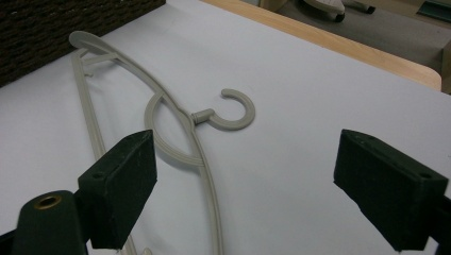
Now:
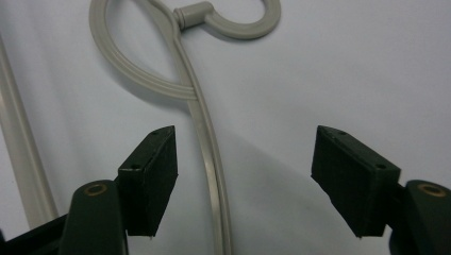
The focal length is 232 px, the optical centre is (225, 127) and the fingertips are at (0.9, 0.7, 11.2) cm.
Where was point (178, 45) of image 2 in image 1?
[193, 133]
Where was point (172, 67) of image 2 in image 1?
[190, 147]
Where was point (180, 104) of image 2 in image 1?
[194, 168]
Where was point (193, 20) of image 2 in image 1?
[202, 119]
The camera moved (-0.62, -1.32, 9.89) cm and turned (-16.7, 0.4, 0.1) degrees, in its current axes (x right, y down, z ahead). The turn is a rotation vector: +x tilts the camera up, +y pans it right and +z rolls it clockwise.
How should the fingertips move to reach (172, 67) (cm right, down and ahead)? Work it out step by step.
In image 1: (190, 147)
Lens distortion: small, but there's too little parallax to triangulate reliably
Depth by eye: about 15.3 cm
Right of the camera = (x - centre x) * depth / focal length = (172 - 225) * 15.3 / 232 = -3.5 cm
Down from the camera = (y - centre y) * depth / focal length = (67 - 127) * 15.3 / 232 = -4.0 cm
Offset = (right, down, depth) - fingertips = (-3.5, -4.0, 15.3) - (0.9, 0.7, 11.2) = (-4.4, -4.7, 4.1) cm
If I closed now, would that point be between the fingertips? no
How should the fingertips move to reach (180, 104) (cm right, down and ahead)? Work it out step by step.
In image 1: (194, 168)
Lens distortion: small, but there's too little parallax to triangulate reliably
Depth by eye: about 14.4 cm
Right of the camera = (x - centre x) * depth / focal length = (180 - 225) * 14.4 / 232 = -2.8 cm
Down from the camera = (y - centre y) * depth / focal length = (104 - 127) * 14.4 / 232 = -1.4 cm
Offset = (right, down, depth) - fingertips = (-2.8, -1.4, 14.4) - (0.9, 0.7, 11.2) = (-3.7, -2.1, 3.2) cm
If I closed now, would that point be between the fingertips? no
